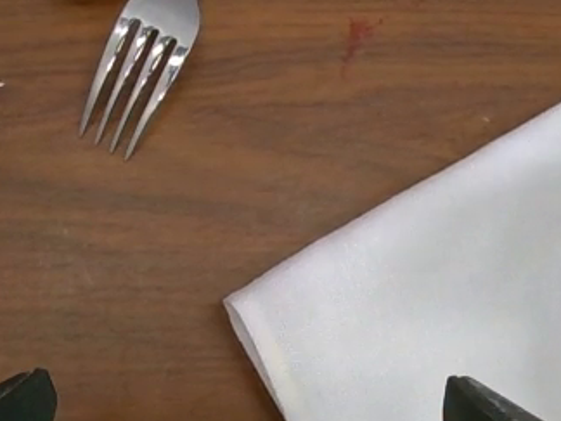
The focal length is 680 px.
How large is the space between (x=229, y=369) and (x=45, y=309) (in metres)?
0.068

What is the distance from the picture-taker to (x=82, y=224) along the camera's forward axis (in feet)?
0.798

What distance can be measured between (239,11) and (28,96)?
0.086m

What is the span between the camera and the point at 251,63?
267mm

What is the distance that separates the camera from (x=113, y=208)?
246 mm

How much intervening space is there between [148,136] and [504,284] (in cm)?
14.9

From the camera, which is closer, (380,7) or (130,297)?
(130,297)

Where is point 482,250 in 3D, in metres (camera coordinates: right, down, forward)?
(0.080, 0.016, 0.266)

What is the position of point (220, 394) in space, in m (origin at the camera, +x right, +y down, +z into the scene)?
(-0.022, 0.066, 0.239)

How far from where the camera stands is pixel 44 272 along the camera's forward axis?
0.779ft

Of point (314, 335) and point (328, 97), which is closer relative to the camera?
point (314, 335)

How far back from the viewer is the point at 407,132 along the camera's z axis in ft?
0.893

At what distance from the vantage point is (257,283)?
0.240m

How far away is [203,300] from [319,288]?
0.043m

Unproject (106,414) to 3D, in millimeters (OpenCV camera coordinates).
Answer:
(-61, 72, 231)

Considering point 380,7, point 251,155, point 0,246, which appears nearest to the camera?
point 0,246

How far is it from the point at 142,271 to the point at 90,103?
6.2 centimetres

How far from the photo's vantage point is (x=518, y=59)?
0.288 m

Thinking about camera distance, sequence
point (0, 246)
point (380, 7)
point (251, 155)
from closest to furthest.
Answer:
point (0, 246), point (251, 155), point (380, 7)

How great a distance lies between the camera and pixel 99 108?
0.249m

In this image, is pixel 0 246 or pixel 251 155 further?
pixel 251 155

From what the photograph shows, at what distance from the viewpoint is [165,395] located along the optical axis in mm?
236
